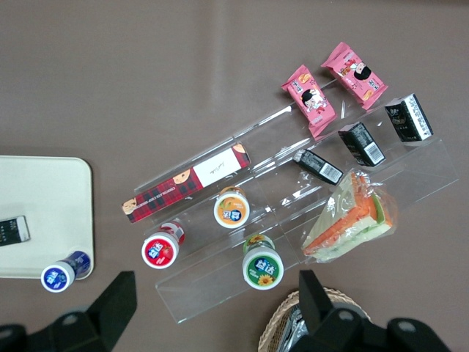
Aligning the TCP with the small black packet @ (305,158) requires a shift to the right.
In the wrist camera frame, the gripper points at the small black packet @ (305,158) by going up.
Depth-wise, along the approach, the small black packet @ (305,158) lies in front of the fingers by 30.5 cm.
